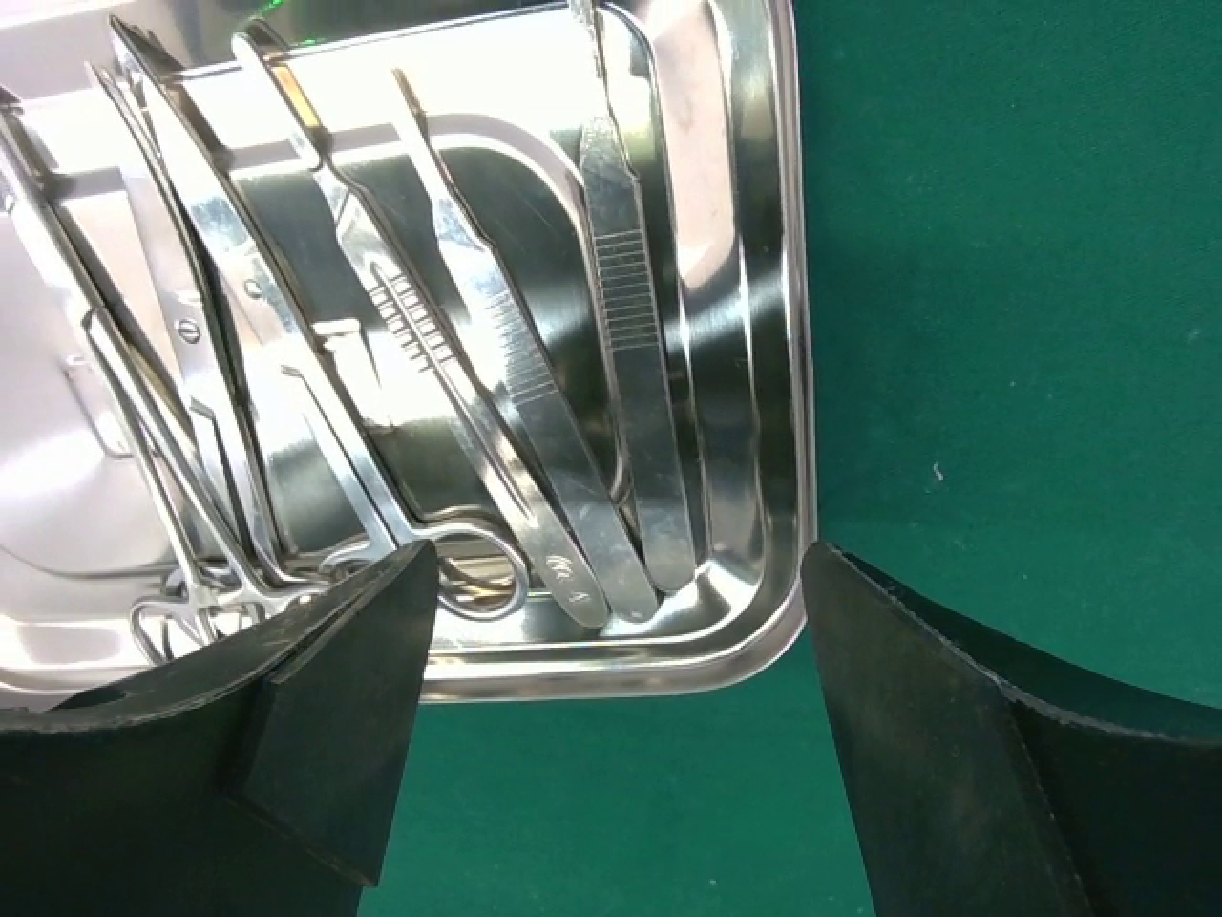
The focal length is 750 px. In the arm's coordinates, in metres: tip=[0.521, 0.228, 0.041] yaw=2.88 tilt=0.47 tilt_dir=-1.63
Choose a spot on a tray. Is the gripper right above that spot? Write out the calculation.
Tray: pixel (701, 75)
Where the gripper would land: (629, 513)
Offset right in the image ≈ 0.013 m
Offset up in the image ≈ 0.086 m
Image right, in the arm's axes = (cos(yaw), sin(yaw)) = (cos(2.88), sin(2.88)) = (-0.966, 0.259)
Image up, in the arm's axes = (-sin(yaw), cos(yaw)) = (-0.259, -0.966)
Move = offset right × image right + offset up × image up = 0.013 × (-0.966, 0.259) + 0.086 × (-0.259, -0.966) = (-0.035, -0.080) m
New position = tip + move = (0.521, 0.228) + (-0.035, -0.080) = (0.486, 0.148) m
Distance to move = √((-0.035)² + (-0.080)²) = 0.087 m
Lined up (within 0.02 m)? 0.087 ≥ 0.02, so no
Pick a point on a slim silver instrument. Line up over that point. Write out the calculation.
Slim silver instrument: pixel (625, 300)
Where the gripper would land: (629, 513)
Offset right in the image ≈ 0.000 m
Offset up in the image ≈ 0.048 m
Image right, in the arm's axes = (cos(yaw), sin(yaw)) = (cos(2.88), sin(2.88)) = (-0.966, 0.259)
Image up, in the arm's axes = (-sin(yaw), cos(yaw)) = (-0.259, -0.966)
Move = offset right × image right + offset up × image up = 0.000 × (-0.966, 0.259) + 0.048 × (-0.259, -0.966) = (-0.012, -0.046) m
New position = tip + move = (0.521, 0.228) + (-0.012, -0.046) = (0.509, 0.182) m
Distance to move = √((-0.012)² + (-0.046)²) = 0.048 m
Lined up before the move (within 0.02 m)? 0.048 ≥ 0.02, so no
